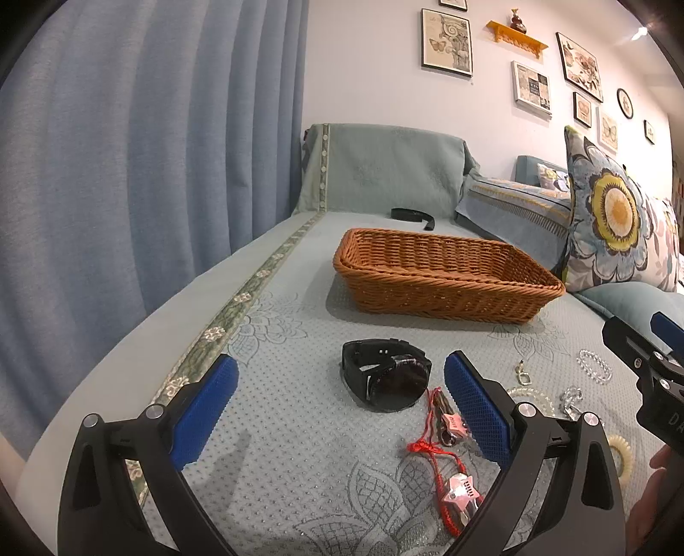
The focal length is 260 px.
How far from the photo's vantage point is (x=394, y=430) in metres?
0.159

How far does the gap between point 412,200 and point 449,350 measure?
1.023 meters

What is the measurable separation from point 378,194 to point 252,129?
2.127 ft

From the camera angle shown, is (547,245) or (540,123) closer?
(547,245)

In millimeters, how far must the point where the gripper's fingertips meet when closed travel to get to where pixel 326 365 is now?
98

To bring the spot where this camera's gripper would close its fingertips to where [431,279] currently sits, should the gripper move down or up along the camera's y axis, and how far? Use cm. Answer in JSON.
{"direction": "up", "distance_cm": 3.8}

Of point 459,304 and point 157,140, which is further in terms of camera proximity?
point 157,140

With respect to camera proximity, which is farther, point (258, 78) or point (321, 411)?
point (258, 78)

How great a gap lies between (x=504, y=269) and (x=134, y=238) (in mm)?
630

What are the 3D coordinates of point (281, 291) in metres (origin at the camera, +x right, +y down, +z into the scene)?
(-0.082, 0.011, 0.353)

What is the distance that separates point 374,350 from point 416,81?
1.485m

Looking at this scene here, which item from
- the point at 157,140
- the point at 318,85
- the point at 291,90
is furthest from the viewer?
the point at 318,85

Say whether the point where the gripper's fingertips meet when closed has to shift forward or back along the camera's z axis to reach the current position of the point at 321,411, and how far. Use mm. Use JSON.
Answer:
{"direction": "forward", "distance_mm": 43}

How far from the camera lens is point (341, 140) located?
111.3 centimetres

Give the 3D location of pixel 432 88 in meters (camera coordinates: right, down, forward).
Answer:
(0.493, -1.059, 1.077)

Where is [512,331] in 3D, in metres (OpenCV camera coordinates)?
(0.206, 0.058, 0.266)

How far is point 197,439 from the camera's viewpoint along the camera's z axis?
63mm

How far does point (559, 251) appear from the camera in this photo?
468mm

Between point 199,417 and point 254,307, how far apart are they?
250mm

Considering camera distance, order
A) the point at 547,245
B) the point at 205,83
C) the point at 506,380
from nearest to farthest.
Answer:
the point at 506,380 < the point at 205,83 < the point at 547,245

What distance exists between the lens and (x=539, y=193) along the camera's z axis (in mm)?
606

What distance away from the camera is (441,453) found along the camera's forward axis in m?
0.137

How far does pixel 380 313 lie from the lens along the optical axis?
0.986 feet

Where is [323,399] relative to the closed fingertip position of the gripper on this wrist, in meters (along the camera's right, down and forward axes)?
(-0.014, 0.053, 0.054)

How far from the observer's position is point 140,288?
0.361m

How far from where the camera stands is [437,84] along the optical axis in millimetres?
1065

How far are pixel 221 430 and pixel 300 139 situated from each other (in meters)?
1.369
